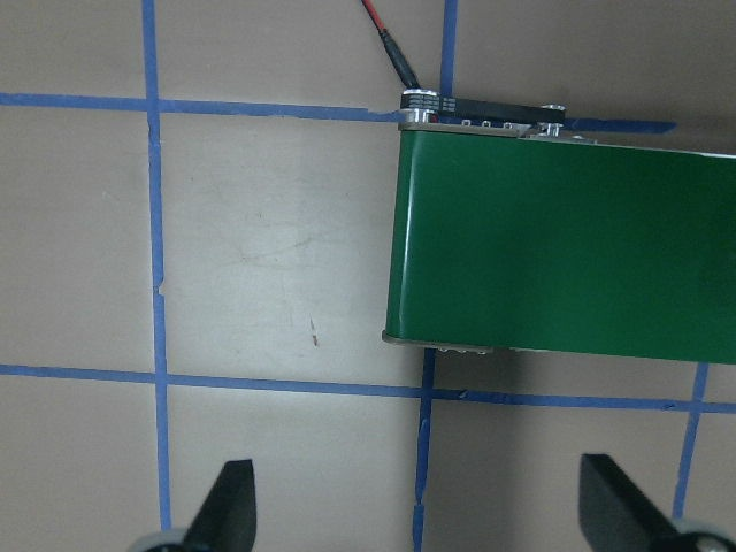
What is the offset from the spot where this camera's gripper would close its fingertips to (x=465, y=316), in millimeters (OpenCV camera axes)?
(56, -29, 227)

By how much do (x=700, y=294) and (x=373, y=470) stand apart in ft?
1.017

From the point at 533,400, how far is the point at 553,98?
0.259 m

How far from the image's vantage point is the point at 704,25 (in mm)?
414

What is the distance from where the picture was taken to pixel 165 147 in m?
0.442

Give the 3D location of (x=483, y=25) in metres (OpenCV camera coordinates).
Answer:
(0.088, -0.198, 0.418)

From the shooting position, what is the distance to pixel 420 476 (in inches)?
19.51

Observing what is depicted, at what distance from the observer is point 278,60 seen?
427mm

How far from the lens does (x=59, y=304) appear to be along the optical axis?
47.2 centimetres

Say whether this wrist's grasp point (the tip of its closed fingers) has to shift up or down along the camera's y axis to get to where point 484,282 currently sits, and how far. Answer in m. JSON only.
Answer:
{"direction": "up", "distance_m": 0.054}

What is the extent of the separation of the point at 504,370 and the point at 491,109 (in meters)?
0.226

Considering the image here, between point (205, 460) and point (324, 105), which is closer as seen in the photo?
point (324, 105)

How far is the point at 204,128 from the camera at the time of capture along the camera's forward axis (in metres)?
0.438

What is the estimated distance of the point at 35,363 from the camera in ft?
1.586

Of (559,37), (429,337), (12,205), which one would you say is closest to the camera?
(429,337)

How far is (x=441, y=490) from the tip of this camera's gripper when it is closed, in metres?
0.370

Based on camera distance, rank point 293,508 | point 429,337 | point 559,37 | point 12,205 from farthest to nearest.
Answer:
point 293,508, point 12,205, point 559,37, point 429,337

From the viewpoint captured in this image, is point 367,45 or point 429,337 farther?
point 367,45

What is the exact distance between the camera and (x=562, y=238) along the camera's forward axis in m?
0.377

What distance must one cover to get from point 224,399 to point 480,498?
10.00 inches

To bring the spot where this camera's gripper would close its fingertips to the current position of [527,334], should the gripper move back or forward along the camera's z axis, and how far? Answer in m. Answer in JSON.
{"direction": "forward", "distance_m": 0.227}

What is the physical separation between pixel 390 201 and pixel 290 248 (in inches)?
3.72

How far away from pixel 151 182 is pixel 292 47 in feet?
0.530

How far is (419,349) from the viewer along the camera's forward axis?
472 mm

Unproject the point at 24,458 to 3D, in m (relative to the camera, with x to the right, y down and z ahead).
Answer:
(-0.328, 0.171, 0.502)

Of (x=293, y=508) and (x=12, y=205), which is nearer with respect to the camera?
(x=12, y=205)

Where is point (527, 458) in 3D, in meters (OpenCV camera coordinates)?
(0.143, 0.165, 0.489)
